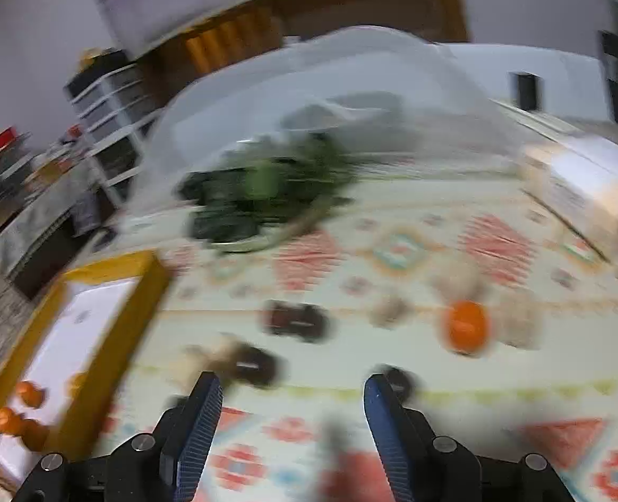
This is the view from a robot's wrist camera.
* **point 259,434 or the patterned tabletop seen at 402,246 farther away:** the patterned tabletop seen at 402,246
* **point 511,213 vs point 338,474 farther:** point 511,213
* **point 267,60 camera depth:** 18.7 in
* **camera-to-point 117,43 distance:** 48.2 in
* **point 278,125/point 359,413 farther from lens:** point 278,125
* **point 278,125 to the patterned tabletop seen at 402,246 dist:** 14.5 in
